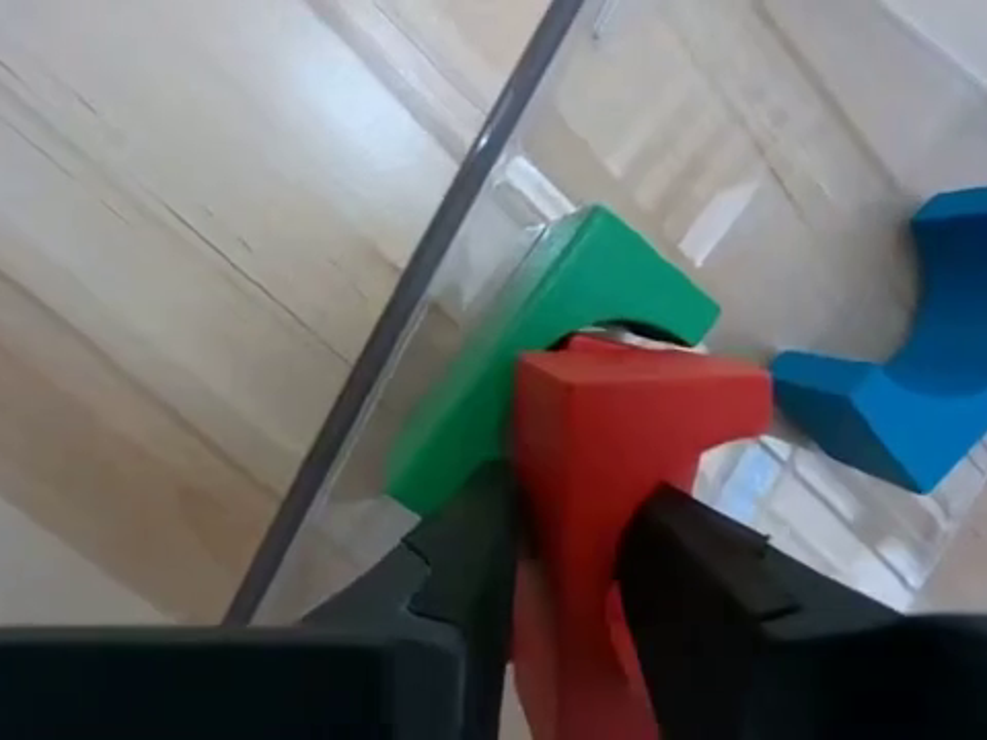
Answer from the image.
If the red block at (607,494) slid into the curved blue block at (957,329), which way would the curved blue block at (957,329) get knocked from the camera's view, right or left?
Right.
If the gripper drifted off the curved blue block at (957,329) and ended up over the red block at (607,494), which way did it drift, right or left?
Left.
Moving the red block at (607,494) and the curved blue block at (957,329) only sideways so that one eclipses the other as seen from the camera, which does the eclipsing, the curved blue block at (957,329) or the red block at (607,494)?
The red block.
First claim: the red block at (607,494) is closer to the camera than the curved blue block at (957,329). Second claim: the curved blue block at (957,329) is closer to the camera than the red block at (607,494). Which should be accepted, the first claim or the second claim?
The first claim.
